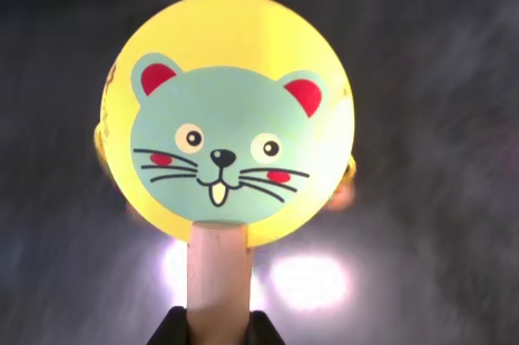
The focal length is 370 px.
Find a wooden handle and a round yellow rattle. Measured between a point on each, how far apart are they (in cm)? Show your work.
Wooden handle: pixel (219, 257), depth ~ 7.9 cm
Round yellow rattle: pixel (225, 129), depth ~ 7.3 cm
Difference in the image plane ~ 2.6 cm
Depth difference = 7.9 - 7.3 = 0.6 cm
Total distance = sqrt(difference in the image plane**2 + depth difference**2) = sqrt(2.6**2 + 0.6**2) = 2.7 cm
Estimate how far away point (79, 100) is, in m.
0.297
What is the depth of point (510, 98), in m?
0.292
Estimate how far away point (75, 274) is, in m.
0.307
